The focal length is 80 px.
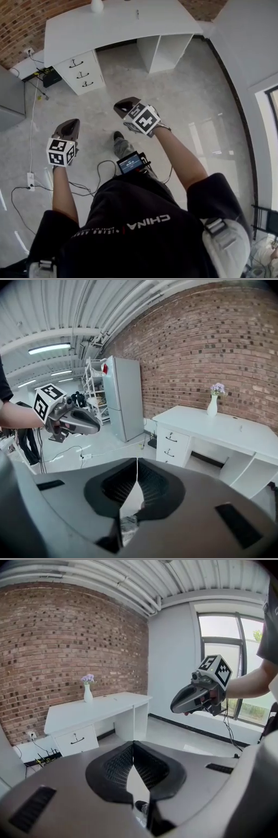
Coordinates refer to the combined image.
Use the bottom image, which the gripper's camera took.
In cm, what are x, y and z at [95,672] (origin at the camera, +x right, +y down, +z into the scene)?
(-64.6, -39.2, 109.1)

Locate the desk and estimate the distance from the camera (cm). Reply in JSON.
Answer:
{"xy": [98, 709], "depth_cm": 75.9}

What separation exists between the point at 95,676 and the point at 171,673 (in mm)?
1525

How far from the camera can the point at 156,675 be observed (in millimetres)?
1956

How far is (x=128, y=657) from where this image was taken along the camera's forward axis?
1.503m

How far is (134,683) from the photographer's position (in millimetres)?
1781

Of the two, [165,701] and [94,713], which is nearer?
[94,713]

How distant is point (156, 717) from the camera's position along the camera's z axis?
2135 mm

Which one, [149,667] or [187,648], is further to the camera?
[149,667]

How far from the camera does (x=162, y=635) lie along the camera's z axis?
5.291ft

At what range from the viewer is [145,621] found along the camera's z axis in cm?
161.7

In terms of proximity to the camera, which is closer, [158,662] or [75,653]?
[75,653]

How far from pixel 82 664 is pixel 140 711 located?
113.2 cm

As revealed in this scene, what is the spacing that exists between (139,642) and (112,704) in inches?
61.17

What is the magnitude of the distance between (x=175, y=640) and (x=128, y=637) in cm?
101.2

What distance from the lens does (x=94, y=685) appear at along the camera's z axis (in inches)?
44.49

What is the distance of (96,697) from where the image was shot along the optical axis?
1184 mm

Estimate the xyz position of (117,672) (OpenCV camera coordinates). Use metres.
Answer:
(-0.380, -0.472, 1.392)
